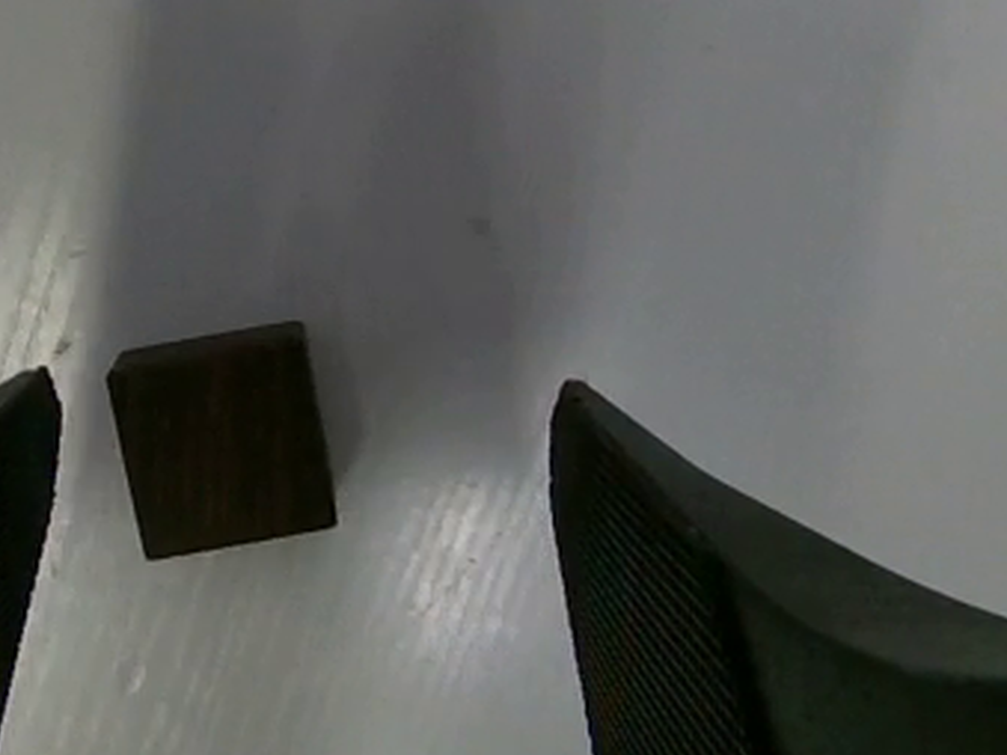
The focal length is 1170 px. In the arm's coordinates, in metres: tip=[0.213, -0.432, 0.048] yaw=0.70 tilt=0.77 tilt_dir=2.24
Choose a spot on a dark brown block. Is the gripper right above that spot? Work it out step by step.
Dark brown block: at (224, 438)
Spot straight below the gripper: (300, 357)
Gap right in the picture ≈ -0.011 m
Gap up in the picture ≈ -0.012 m
Picture right, in the arm's axes = (cos(yaw), sin(yaw)) = (cos(0.70), sin(0.70)) = (0.765, 0.644)
Picture up, in the arm's axes = (-sin(yaw), cos(yaw)) = (-0.644, 0.765)
Move = gap right × picture right + gap up × picture up = -0.011 × (0.765, 0.644) + (-0.012) × (-0.644, 0.765) = (-0.001, -0.016) m
Target = tip + move = (0.213, -0.432) + (-0.001, -0.016) = (0.212, -0.448) m
Distance to move = √((-0.001)² + (-0.016)²) = 0.016 m
Lined up (within 0.02 m)? 0.016 < 0.02, so yes
